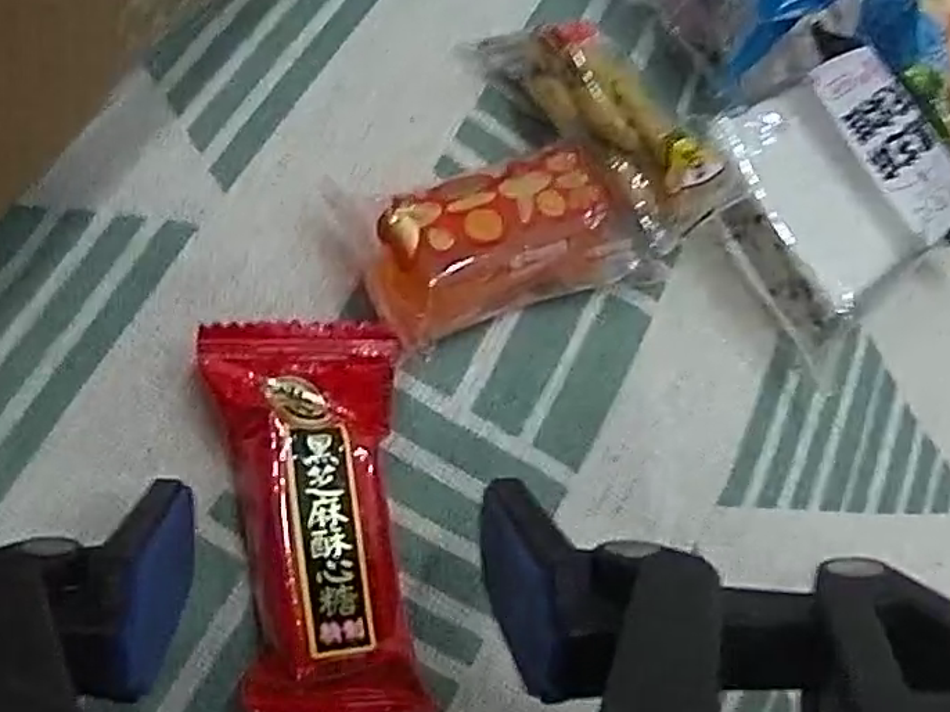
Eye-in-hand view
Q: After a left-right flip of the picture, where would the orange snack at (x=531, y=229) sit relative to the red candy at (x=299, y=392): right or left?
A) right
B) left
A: B
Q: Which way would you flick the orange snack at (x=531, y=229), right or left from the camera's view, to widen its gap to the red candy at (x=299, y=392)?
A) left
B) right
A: B
